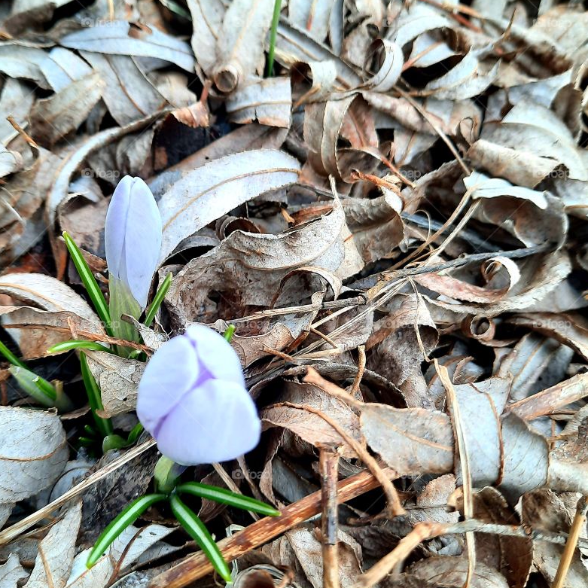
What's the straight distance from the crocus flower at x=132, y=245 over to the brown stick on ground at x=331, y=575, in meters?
They're about 0.104m apart.
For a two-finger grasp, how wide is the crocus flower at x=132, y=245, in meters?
Approximately 0.016m.
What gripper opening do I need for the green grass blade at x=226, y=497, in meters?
Maybe 0.004m.
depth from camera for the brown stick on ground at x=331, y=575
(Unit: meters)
That's 0.209m.
